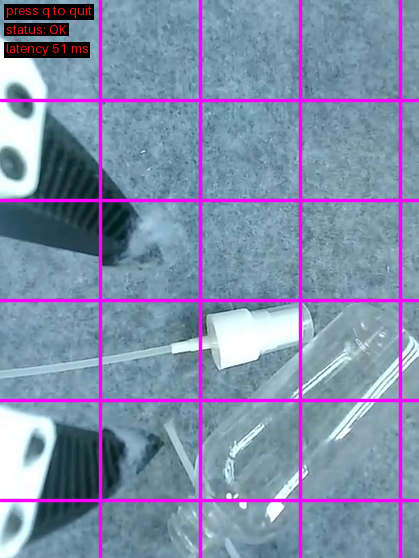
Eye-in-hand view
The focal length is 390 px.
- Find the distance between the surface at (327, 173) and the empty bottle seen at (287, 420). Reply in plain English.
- My estimate is 4.6 in.
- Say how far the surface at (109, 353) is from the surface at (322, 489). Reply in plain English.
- About 4.3 in.
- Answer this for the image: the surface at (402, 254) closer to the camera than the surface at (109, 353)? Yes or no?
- no
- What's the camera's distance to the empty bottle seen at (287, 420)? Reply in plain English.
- I'd say 6.8 in.
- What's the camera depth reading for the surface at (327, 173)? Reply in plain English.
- 7.6 in or so.
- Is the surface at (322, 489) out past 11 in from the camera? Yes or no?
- no
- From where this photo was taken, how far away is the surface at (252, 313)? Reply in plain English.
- Depth: 6.4 in.
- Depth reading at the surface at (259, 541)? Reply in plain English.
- That's 6.5 in.
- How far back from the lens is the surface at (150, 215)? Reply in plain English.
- I'd say 7.0 in.
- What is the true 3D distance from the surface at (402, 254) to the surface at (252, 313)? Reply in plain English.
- 3.4 in or so.
